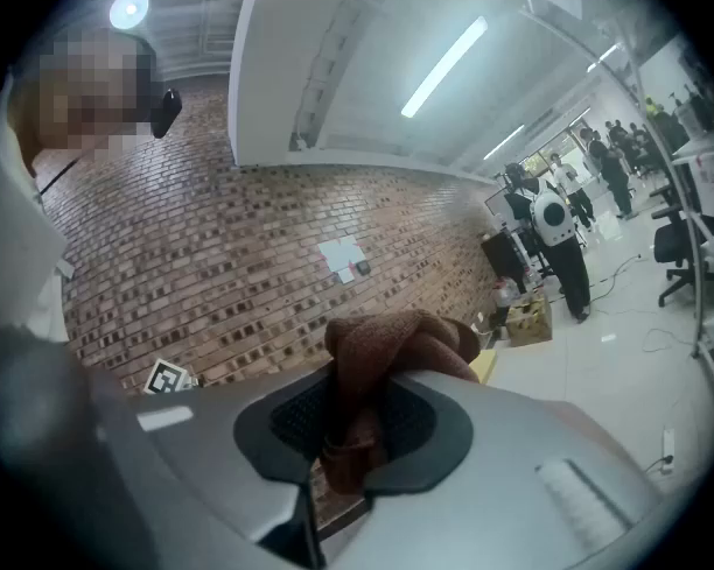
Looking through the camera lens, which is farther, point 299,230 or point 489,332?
point 489,332

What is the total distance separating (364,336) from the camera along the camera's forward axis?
0.090 metres

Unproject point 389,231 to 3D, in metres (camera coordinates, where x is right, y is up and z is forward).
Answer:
(0.279, 0.464, 1.468)

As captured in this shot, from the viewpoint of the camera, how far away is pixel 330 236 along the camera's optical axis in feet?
3.899

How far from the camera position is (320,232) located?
3.802ft

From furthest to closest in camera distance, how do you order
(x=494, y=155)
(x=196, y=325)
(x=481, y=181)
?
(x=481, y=181), (x=494, y=155), (x=196, y=325)

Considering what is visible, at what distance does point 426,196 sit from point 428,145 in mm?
1294

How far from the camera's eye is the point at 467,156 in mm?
2933

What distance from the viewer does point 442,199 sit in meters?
2.202

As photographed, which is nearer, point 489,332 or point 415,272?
point 415,272

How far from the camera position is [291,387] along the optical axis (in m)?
0.071

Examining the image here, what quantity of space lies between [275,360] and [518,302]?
2342mm

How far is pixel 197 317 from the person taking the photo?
700 mm

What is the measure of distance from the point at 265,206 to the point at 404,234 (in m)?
1.165

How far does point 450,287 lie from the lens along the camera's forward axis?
161.2 cm

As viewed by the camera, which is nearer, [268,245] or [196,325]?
[196,325]

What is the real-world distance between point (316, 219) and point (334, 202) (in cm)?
25.2

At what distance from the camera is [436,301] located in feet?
4.794

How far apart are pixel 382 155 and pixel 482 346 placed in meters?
2.513

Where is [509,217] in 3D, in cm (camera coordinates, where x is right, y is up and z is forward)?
(280.8, 120.7, 250.5)

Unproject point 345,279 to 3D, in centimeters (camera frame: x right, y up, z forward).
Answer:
(-7.2, 3.8, 113.6)

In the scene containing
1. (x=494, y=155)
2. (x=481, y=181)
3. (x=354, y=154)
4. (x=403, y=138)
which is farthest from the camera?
(x=481, y=181)

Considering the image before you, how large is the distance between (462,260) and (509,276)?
949 millimetres
